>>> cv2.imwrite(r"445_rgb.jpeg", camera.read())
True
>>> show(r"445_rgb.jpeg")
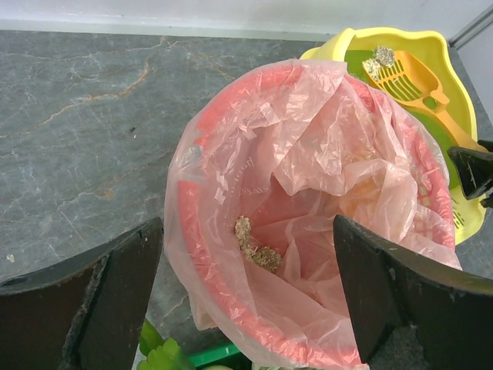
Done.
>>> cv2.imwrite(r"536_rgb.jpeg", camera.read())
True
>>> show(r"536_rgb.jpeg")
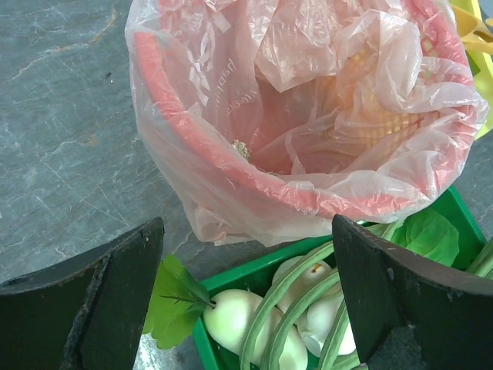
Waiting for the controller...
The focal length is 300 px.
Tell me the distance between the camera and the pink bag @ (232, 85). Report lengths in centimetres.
33
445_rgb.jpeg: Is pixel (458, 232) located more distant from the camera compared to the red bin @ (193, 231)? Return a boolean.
True
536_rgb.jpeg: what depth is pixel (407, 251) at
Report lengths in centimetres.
10
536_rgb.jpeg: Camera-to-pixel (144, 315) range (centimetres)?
12
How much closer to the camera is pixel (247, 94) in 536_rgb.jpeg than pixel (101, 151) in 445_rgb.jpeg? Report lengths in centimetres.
9
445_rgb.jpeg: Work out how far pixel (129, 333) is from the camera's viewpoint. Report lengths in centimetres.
11
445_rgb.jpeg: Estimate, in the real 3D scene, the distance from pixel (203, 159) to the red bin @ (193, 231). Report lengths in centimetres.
6
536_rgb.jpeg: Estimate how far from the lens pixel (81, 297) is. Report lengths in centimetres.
8
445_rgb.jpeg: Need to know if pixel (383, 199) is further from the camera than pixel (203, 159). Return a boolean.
True
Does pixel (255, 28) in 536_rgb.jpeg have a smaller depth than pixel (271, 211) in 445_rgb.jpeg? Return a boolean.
True
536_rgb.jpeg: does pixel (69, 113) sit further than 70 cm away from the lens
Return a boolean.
False
